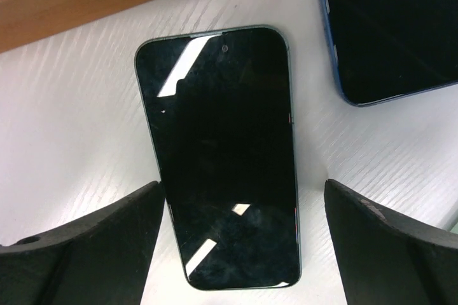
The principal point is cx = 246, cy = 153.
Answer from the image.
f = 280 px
what's the x/y/z offset of the phone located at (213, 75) from the fingertips in cm? camera axes: x forward, y right, z down Answer: (-1.9, -1.4, -5.5)
